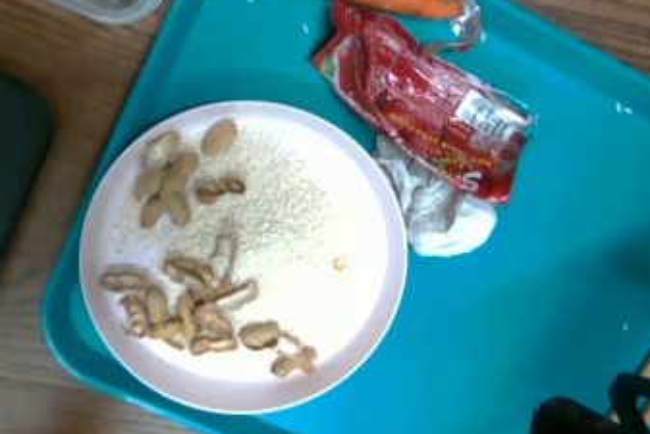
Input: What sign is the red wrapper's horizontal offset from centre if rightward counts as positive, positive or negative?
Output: positive
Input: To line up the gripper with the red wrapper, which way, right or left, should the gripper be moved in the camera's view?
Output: right
